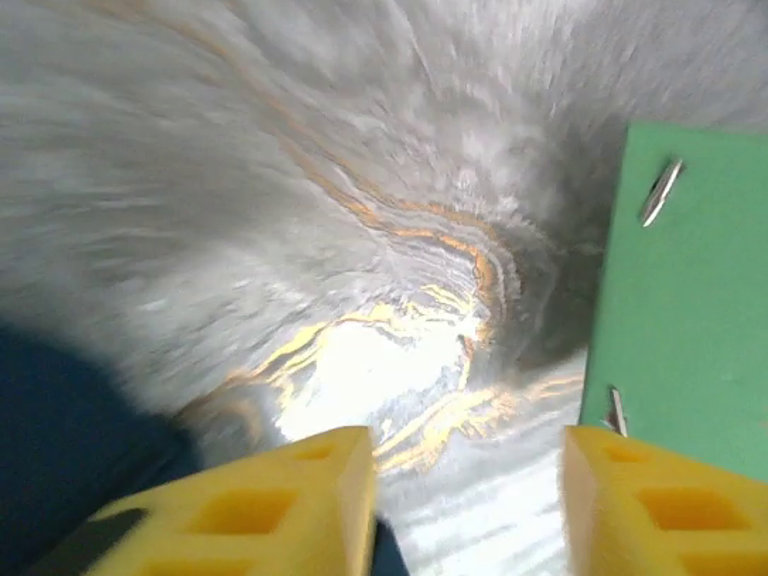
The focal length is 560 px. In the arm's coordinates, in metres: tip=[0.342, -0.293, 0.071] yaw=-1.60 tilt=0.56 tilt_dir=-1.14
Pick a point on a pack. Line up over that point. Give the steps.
Pack: pixel (750, 319)
Spot straight below the gripper: (351, 339)
Gap right in the picture: about 0.079 m
Gap up in the picture: about 0.009 m
Picture right, in the arm's axes = (cos(yaw), sin(yaw)) = (cos(-1.60), sin(-1.60)) = (-0.029, -1.000)
Picture up, in the arm's axes = (-sin(yaw), cos(yaw)) = (1.000, -0.029)
Move = gap right * picture right + gap up * picture up = 0.079 * (-0.029, -1.000) + 0.009 * (1.000, -0.029) = (0.007, -0.079) m
New position = tip + move = (0.342, -0.293) + (0.007, -0.079) = (0.349, -0.372) m
Distance to move = sqrt(0.007^2 + (-0.079)^2) = 0.079 m
Lined up before the move (within 0.02 m)? 0.079 >= 0.02, so no
